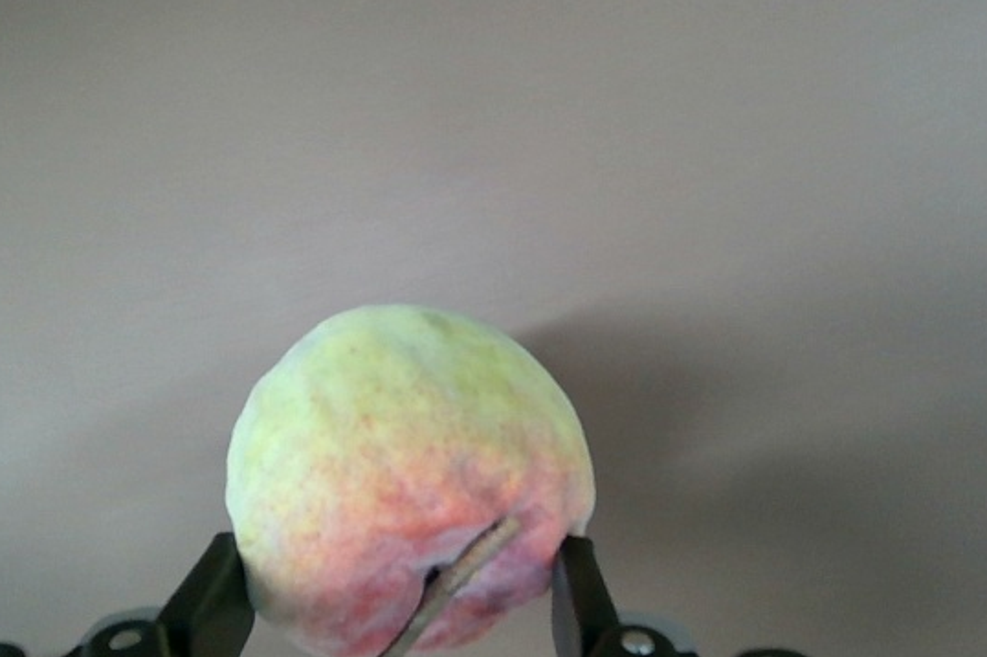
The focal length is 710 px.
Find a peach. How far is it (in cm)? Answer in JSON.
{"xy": [410, 483], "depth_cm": 13.3}
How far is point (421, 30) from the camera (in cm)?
28.2
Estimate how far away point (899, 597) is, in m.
0.246
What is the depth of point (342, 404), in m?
0.140
